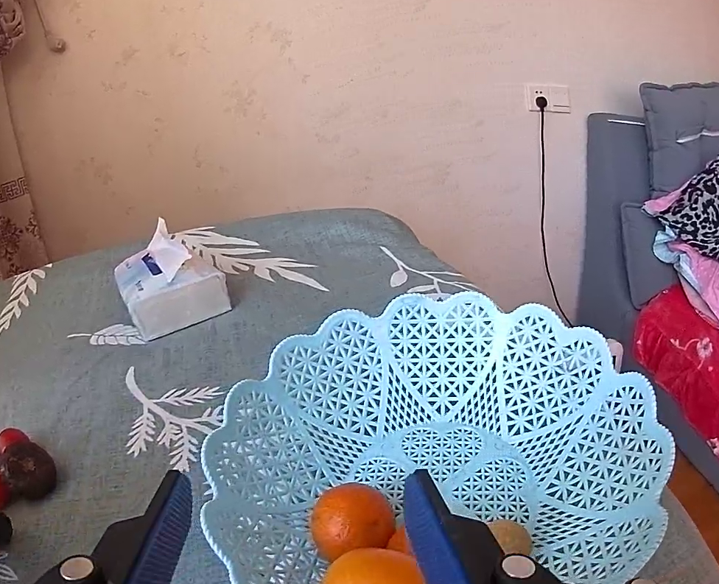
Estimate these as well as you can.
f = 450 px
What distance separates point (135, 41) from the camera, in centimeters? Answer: roughly 96.0 centimeters
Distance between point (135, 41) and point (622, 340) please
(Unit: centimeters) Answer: roughly 170.2 centimeters
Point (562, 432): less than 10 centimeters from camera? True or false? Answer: false
